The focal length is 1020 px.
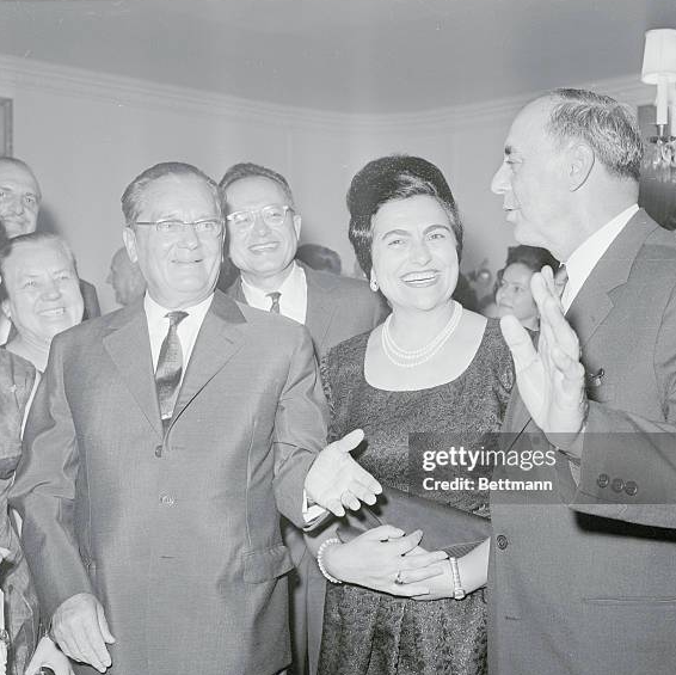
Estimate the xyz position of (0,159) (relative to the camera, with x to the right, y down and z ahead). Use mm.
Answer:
(-1027, -541, 3100)

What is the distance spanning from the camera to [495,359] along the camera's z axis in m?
2.88

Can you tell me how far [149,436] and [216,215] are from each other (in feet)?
2.22

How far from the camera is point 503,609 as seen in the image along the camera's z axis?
2798 mm

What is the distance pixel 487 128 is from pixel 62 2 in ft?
4.42

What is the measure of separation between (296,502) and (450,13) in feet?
4.94

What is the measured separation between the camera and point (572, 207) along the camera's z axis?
287cm

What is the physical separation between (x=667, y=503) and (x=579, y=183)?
91 cm

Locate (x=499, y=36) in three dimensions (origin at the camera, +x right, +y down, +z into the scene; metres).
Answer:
(0.48, -0.89, 3.02)

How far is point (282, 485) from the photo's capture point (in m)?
2.91

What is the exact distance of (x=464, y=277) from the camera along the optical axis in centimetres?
293

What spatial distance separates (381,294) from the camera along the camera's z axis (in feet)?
9.74

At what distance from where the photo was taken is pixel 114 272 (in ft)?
9.99

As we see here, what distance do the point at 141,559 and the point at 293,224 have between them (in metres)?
1.07

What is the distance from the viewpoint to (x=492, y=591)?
281 centimetres

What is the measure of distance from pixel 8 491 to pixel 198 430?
25.0 inches

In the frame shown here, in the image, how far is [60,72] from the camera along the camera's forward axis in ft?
10.3

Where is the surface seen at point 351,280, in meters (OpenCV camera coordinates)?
(0.04, -0.17, 3.00)
